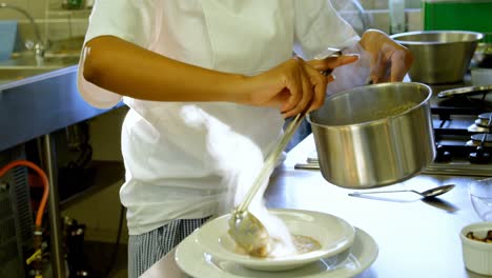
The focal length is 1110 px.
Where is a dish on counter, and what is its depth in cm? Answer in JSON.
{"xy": [296, 224], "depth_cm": 178.8}
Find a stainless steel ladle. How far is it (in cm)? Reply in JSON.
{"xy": [241, 213], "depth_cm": 166.7}
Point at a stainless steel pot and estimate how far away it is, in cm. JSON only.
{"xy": [374, 135], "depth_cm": 174.4}
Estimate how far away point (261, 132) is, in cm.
213.9
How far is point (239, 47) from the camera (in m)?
2.080
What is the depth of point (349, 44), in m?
2.262
